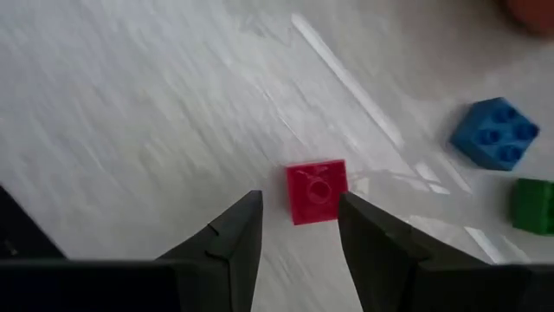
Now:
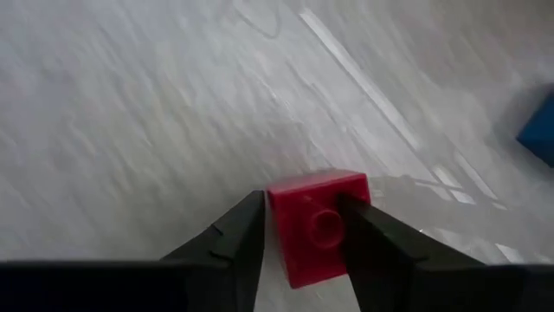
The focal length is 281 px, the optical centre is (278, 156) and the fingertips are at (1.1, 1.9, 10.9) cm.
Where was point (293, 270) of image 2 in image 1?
[295, 214]
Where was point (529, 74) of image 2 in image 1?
[458, 95]
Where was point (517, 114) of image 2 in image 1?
[448, 124]
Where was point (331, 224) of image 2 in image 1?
[324, 190]
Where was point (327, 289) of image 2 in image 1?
[321, 232]
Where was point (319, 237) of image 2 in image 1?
[315, 196]
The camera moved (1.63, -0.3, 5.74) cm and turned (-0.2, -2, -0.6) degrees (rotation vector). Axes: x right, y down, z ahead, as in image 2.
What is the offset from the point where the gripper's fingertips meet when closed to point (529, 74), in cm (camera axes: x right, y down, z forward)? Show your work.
In image 1: (458, 95)
Lens distortion: small
Without the rotation = (458, 95) rotated by (0.2, 2, 0.6) degrees = (473, 95)
Shift in x = 473 - 529 = -56 px
Pixels from centre = 473 - 278 = 195 px
Depth = (focal length * move right - pixels from centre * move ahead) / shift = (281 * 1.63 - 195 * 5.74) / (-56) = (458.03 - 1119.3) / (-56) = -661.27 / (-56) = 11.8 cm
Right of the camera: about 10.7 cm
Down from the camera: about -3.5 cm
From the fingertips = (right, down, depth) - fingertips = (10.7, -3.5, 11.8) - (1.1, 1.9, 10.9) = (9.6, -5.4, 0.9) cm
Is that point where the fingertips would close? no
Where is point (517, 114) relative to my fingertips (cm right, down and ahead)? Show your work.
In image 1: (448, 124)
Lens distortion: small
Without the rotation = (448, 124) rotated by (0.2, 2, 0.6) degrees = (462, 124)
Shift in x = 462 - 517 = -55 px
Pixels from centre = 462 - 278 = 184 px
Depth = (focal length * move right - pixels from centre * move ahead) / shift = (281 * 1.63 - 184 * 5.74) / (-55) = (458.03 - 1056.16) / (-55) = -598.13 / (-55) = 10.9 cm
Right of the camera = (x - centre x) * depth / focal length = (517 - 278) * 10.9 / 281 = 9.3 cm
Down from the camera = (y - centre y) * depth / focal length = (114 - 156) * 10.9 / 281 = -1.6 cm
From the fingertips = (right, down, depth) - fingertips = (9.3, -1.6, 10.9) - (1.1, 1.9, 10.9) = (8.2, -3.5, 0.0) cm
Is that point where the fingertips would close? no
